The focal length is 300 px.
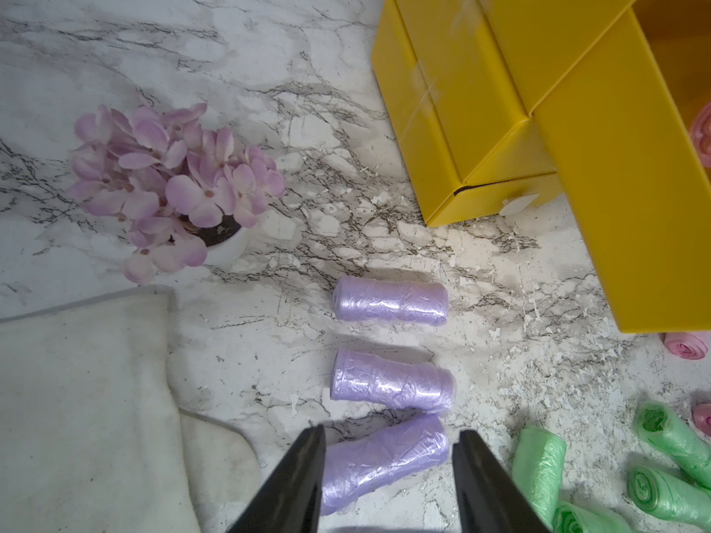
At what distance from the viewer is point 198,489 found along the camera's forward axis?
215mm

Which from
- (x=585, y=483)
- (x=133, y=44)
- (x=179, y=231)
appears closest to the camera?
(x=179, y=231)

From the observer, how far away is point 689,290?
12.0 cm

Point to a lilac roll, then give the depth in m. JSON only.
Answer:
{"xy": [385, 461], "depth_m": 0.216}

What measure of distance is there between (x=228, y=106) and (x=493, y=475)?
0.342 m

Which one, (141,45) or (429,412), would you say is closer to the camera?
(429,412)

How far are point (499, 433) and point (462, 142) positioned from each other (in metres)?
0.247

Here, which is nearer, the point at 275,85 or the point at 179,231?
the point at 179,231

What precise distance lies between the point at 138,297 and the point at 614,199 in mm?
307

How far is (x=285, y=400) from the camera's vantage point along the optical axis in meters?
0.243

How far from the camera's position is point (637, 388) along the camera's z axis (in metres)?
0.309

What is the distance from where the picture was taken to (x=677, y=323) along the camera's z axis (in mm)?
127

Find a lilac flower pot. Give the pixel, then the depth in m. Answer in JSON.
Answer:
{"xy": [173, 180], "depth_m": 0.161}

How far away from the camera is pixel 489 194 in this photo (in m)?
0.272

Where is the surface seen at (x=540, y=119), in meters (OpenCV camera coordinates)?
(0.111, -0.082, 0.168)

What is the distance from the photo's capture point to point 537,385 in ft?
0.940

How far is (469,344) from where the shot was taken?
0.936 feet

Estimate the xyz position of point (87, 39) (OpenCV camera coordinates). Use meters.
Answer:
(-0.235, -0.189, 0.296)

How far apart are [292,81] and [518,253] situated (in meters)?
0.306
